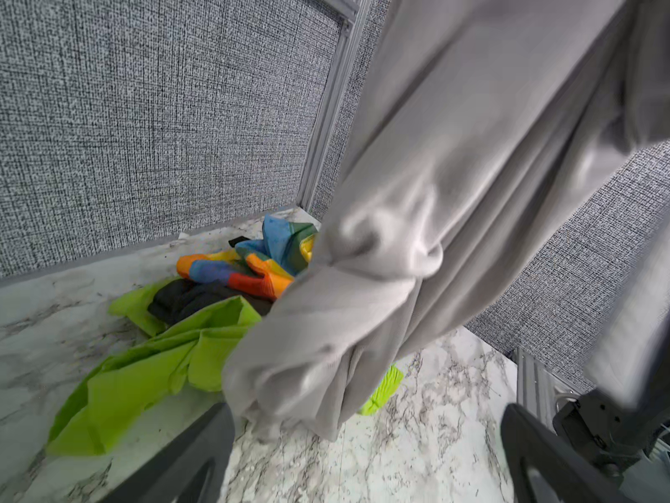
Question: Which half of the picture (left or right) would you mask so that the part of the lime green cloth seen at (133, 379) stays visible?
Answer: right

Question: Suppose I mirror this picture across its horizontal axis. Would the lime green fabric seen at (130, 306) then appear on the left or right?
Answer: left

